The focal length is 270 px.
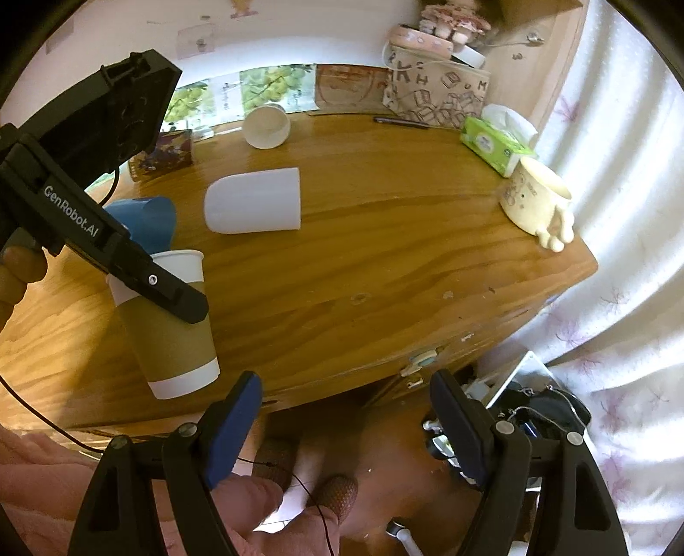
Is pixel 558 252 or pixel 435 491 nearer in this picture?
pixel 558 252

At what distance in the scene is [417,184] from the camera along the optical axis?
32.8 centimetres

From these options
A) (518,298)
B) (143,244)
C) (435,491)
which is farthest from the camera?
(435,491)

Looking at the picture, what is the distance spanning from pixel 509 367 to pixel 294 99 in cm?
82.8

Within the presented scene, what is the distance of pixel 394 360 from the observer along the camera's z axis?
0.641 feet

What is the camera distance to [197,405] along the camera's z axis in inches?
6.24

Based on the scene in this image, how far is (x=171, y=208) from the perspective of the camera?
0.764 feet

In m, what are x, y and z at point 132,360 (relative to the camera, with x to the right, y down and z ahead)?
(-0.184, 0.066, 0.170)

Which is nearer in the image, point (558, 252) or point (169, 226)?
point (169, 226)

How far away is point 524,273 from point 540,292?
0.031m

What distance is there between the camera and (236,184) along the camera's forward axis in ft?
0.728

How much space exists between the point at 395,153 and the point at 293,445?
84.9 cm

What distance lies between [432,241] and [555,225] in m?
0.178

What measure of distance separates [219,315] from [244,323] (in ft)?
0.080

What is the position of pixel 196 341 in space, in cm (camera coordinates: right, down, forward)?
(-8.4, 3.4, 13.3)

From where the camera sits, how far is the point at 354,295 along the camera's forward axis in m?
0.223

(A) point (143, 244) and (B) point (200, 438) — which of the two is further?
(A) point (143, 244)

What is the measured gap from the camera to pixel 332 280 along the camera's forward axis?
0.229 metres

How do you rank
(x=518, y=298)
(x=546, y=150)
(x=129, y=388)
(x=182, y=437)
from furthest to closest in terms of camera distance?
1. (x=546, y=150)
2. (x=518, y=298)
3. (x=129, y=388)
4. (x=182, y=437)

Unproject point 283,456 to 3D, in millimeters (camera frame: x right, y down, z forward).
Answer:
(-194, 566, 703)

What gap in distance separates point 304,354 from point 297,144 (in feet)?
1.065

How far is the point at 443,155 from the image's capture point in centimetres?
39.5

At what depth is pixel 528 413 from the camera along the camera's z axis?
401 millimetres
